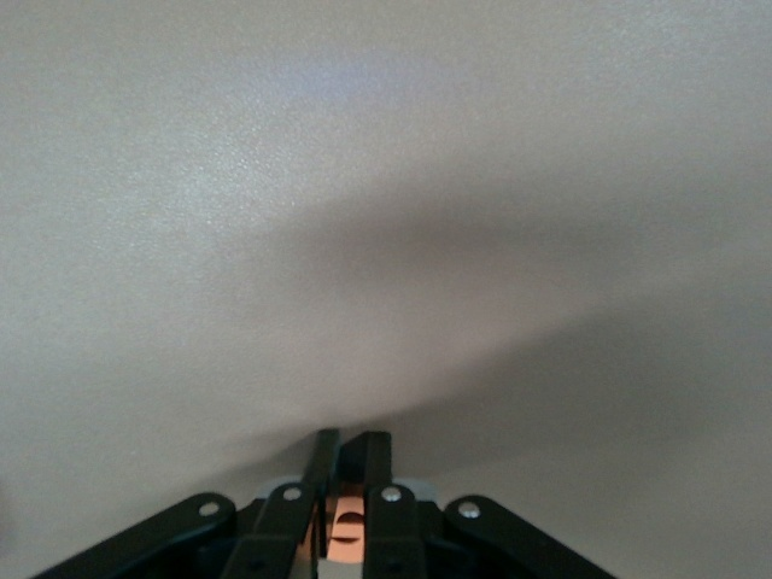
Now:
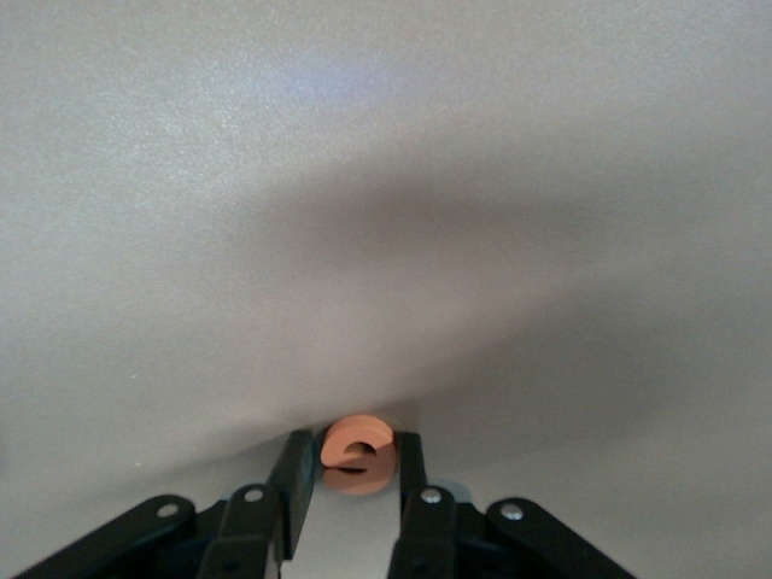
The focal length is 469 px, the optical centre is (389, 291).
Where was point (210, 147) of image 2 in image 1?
[197, 242]
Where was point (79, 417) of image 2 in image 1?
[82, 493]
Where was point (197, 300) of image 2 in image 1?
[189, 381]
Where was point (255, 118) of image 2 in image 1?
[237, 214]
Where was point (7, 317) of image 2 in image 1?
[17, 401]
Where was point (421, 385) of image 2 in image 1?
[405, 455]
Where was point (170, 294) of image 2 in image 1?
[165, 376]
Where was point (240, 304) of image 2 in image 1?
[229, 383]
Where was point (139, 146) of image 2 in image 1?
[133, 243]
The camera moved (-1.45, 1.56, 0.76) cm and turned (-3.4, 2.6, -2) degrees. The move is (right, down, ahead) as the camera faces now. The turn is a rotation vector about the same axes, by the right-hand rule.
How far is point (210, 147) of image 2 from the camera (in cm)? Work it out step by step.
Same point in image 1: (197, 242)
Lens distortion: small
With the camera's turn undone = (197, 242) rotated by (3.4, -2.6, 2) degrees = (172, 205)
Parallax in y = 205 - 147 = 58 px
Pixels from centre = 205 - 291 = -86 px
Depth = (focal length × move down - pixels from centre × move ahead) / parallax = (469 × 1.56 - (-86) × 0.76) / 58 = (731.64 - (-65.36)) / 58 = 797 / 58 = 13.7 cm
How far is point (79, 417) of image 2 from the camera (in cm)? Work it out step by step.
Same point in image 1: (82, 493)
Lens distortion: small
With the camera's turn undone = (82, 493) rotated by (3.4, -2.6, 2) degrees = (52, 455)
Parallax in y = 455 - 417 = 38 px
Pixels from centre = 455 - 291 = 164 px
Depth = (focal length × move down - pixels from centre × move ahead) / parallax = (469 × 1.56 - 164 × 0.76) / 38 = (731.64 - 124.64) / 38 = 607 / 38 = 16.0 cm
